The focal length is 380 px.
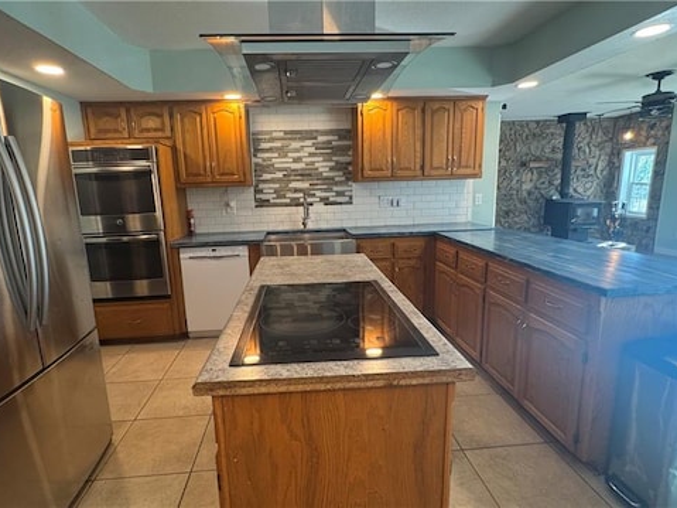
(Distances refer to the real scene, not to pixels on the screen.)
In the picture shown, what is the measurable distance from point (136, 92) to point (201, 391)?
3.06 m

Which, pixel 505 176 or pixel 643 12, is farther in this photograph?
pixel 505 176

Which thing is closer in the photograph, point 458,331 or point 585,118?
point 458,331

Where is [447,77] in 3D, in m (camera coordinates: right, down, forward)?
(0.95, -1.55, 3.42)

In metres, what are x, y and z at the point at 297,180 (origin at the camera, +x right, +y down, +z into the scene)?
(-0.44, -0.76, 3.99)

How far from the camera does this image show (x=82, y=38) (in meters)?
2.31

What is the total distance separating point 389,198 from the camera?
413cm

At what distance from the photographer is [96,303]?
3.29 m

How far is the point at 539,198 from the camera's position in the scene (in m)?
7.35

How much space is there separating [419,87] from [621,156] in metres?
5.84

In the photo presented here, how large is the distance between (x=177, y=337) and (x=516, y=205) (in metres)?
6.34

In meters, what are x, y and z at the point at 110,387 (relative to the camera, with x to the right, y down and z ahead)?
(-1.66, 0.97, 2.71)

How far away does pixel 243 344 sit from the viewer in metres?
1.18

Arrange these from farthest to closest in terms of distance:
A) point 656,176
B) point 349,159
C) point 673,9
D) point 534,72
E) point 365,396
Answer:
point 656,176, point 349,159, point 534,72, point 673,9, point 365,396

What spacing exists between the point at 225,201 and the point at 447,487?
338 centimetres

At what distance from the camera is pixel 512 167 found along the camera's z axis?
7204 millimetres

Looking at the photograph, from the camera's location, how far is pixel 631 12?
218 centimetres

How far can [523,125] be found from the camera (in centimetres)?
712

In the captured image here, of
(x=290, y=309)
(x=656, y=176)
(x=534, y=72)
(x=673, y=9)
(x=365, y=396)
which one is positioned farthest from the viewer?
(x=656, y=176)

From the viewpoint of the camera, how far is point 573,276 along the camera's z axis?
1900mm

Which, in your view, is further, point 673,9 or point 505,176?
point 505,176

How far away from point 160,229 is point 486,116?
344 cm

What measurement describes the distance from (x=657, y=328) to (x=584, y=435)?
596 mm
